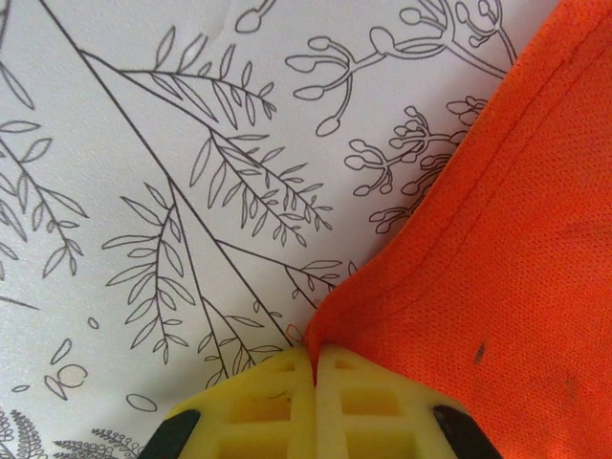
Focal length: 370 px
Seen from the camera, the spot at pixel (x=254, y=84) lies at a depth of 6.9 cm.
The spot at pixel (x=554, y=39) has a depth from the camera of 8.0 cm.
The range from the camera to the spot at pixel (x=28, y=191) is 6.5 cm.
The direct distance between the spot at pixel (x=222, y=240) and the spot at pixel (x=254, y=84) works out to 3.2 cm.
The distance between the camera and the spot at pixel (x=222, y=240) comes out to 7.8 cm.
